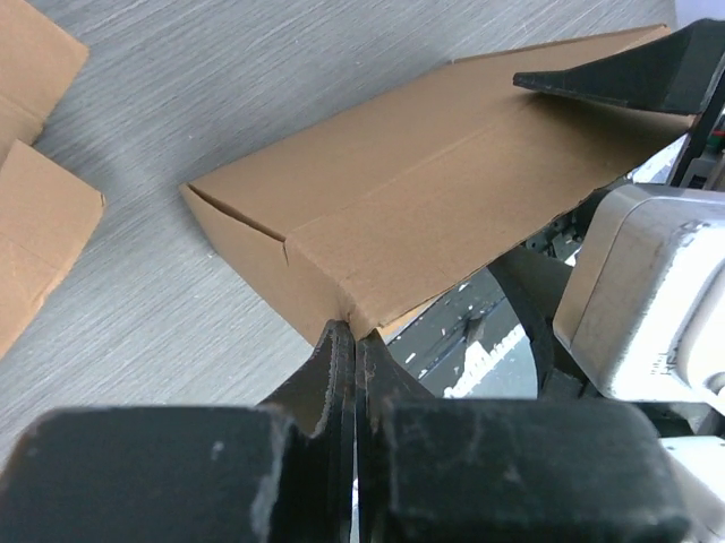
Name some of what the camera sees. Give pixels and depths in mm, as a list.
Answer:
- box [431, 192]: 169 mm

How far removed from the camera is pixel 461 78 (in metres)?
0.298

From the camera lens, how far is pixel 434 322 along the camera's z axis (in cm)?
46.2

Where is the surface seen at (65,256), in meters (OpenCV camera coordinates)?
(-0.179, -0.011, 0.265)

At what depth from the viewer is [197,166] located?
313 millimetres

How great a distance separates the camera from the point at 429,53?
386mm

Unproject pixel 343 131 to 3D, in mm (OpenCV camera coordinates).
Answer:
(-12, -89, 278)

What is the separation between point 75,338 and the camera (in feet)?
0.979

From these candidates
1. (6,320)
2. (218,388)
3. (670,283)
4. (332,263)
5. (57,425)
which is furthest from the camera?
(218,388)

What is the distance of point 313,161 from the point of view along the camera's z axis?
0.236 metres

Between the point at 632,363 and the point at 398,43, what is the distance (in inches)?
13.84

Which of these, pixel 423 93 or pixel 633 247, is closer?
pixel 633 247

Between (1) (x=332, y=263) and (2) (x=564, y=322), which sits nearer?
(2) (x=564, y=322)

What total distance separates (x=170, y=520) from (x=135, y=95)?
317 mm

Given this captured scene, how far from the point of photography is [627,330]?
0.284ft

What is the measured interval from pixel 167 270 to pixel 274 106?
0.144 meters

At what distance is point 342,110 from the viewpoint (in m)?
0.358

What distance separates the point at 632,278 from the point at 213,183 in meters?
0.235
